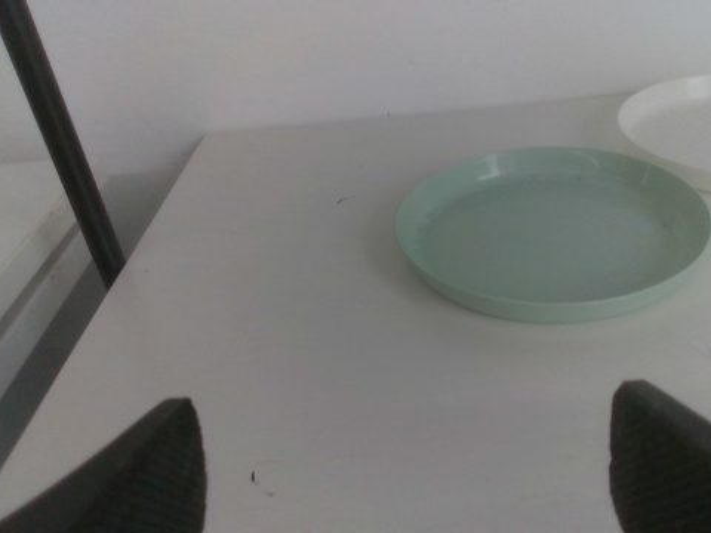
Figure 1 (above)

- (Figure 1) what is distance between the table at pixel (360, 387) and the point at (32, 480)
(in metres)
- approx. 0.159 m
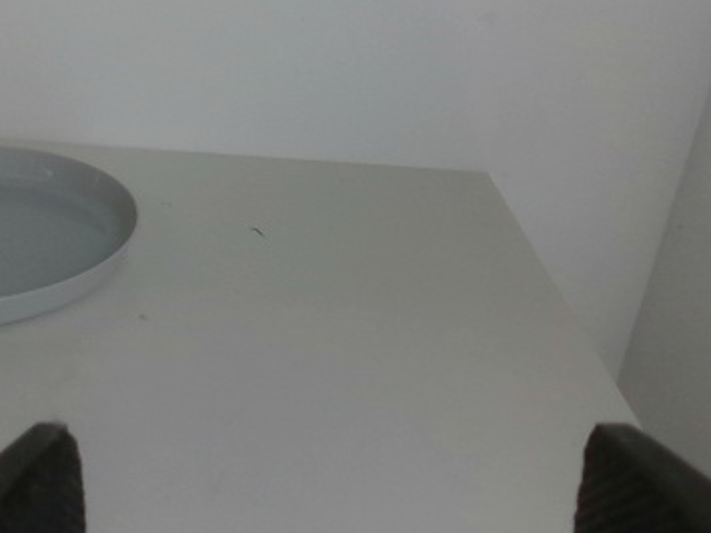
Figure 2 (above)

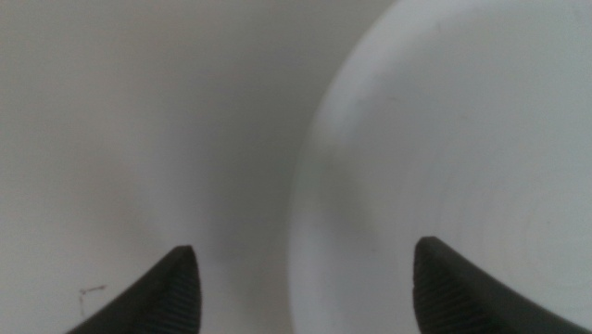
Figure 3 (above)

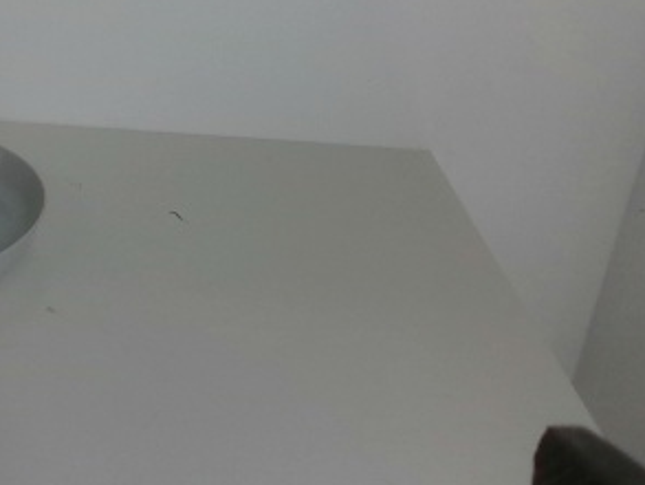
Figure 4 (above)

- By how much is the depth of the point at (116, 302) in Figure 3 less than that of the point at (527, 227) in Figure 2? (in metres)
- 0.629 m
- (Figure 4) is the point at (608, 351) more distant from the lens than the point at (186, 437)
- yes
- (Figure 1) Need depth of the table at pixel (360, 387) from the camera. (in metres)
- approx. 0.345 m
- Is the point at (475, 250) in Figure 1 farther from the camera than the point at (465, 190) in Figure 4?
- no
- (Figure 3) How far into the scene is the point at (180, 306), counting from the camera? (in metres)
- approx. 0.101 m
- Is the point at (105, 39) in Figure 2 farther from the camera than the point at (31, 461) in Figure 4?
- yes
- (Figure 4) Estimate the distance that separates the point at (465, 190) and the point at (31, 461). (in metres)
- approx. 0.428 m
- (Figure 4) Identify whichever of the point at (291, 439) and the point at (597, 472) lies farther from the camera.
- the point at (291, 439)
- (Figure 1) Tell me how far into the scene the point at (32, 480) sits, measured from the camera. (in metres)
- approx. 0.323 m
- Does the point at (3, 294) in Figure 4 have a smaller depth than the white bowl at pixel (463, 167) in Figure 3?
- no
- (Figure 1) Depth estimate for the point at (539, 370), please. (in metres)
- approx. 0.335 m
